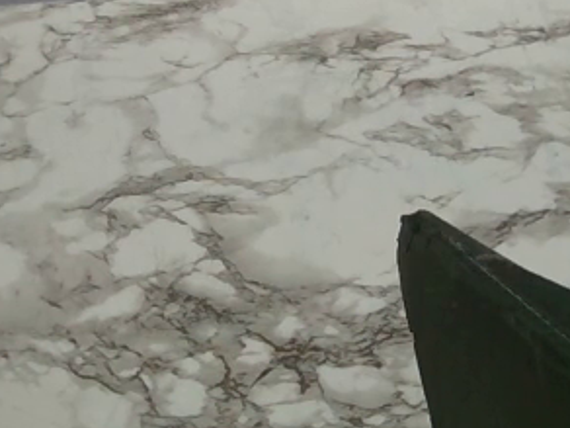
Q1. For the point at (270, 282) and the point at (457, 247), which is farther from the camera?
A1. The point at (270, 282) is further away.

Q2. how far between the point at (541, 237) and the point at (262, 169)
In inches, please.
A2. My estimate is 6.8 in.

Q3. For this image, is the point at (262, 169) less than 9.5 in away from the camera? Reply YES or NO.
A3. NO.

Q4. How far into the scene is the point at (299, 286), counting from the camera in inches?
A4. It's 17.8 in away.

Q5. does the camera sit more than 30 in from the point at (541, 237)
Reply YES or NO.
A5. NO.

